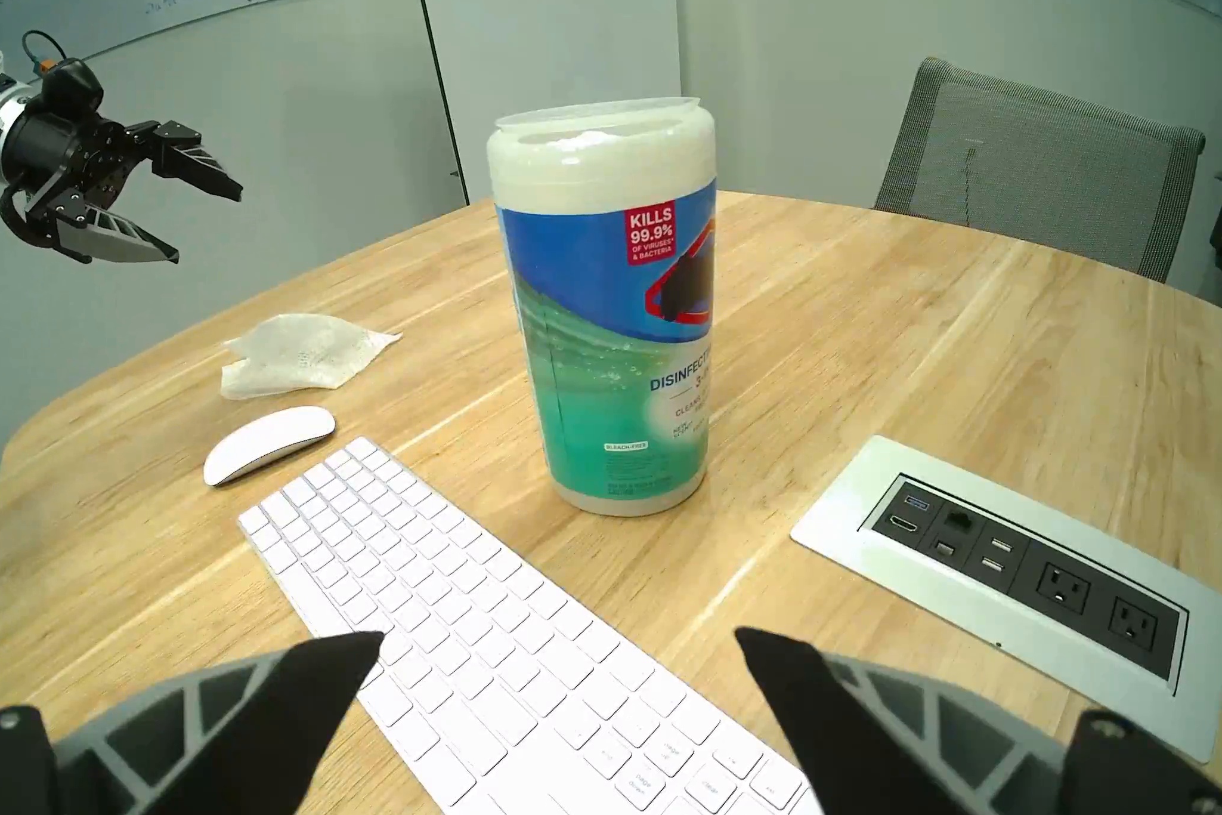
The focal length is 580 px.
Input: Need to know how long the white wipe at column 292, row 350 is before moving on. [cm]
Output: 15.5 centimeters
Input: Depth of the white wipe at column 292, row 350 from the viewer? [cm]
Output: 56.6 centimeters
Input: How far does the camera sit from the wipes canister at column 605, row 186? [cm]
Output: 23.0 centimeters
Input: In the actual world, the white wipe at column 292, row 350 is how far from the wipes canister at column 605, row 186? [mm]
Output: 441 millimeters
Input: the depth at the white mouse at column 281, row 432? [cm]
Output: 46.2 centimeters
